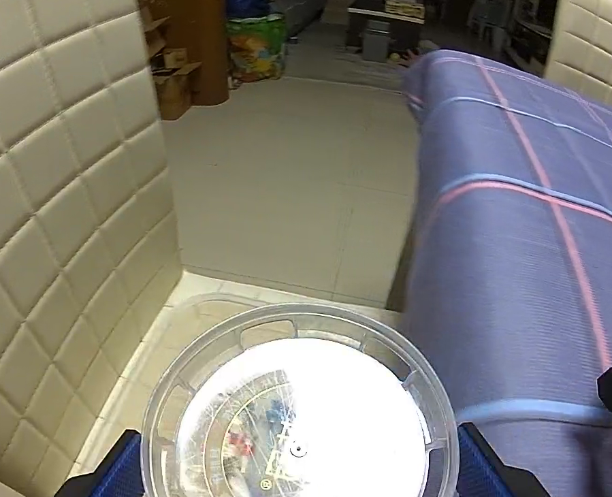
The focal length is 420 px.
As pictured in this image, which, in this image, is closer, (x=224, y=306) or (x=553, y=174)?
(x=553, y=174)

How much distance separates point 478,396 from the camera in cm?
15.4

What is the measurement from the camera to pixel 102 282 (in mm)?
410

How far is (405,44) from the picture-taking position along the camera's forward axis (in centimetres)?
302.7

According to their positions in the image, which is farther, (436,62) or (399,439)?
(436,62)

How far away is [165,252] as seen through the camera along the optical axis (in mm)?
527

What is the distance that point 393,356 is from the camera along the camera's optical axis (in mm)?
127

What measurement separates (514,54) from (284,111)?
9.531ft

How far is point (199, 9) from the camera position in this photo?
6.016 feet

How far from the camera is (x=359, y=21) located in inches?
116.72

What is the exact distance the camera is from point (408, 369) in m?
0.124

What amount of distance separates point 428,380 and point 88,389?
1.367 ft

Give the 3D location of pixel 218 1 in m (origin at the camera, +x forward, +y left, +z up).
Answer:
(1.862, 0.432, 1.300)

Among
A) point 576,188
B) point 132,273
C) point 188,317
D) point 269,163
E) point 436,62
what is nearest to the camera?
point 576,188

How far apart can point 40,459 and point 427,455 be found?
394 mm

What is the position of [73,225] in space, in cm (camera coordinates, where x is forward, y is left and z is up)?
(35.1, 21.7, 2.8)

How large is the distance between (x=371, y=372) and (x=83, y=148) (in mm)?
342
